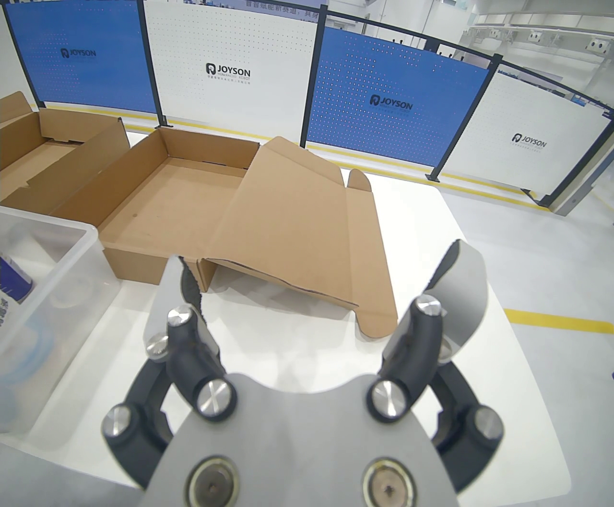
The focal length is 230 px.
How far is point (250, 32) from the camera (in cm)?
176.5
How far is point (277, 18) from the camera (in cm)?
169.2
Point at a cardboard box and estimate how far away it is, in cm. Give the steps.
Position in the image: (286, 222)
Edges: (90, 181), (384, 251)
Span in pixels = sqrt((384 - 90)^2 + (251 - 181)^2) = 302 px
Real span: about 48.2 cm
Depth = focal length * real span / span in pixels = 230 * 48.2 / 302 = 36.7 cm
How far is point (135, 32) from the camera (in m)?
1.768
